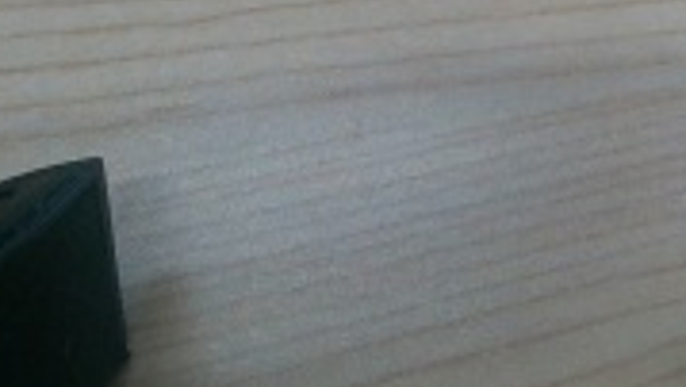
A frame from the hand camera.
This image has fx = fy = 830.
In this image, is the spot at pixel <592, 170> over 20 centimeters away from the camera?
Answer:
no
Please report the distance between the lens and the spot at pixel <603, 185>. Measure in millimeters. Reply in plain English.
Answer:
The spot at pixel <603, 185> sits 104 millimeters from the camera.
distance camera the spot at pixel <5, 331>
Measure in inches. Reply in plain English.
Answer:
In camera coordinates, the spot at pixel <5, 331> has a depth of 2.8 inches.
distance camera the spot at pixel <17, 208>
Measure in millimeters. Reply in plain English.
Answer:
The distance between the lens and the spot at pixel <17, 208> is 77 millimeters.
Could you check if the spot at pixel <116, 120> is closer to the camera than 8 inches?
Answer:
yes
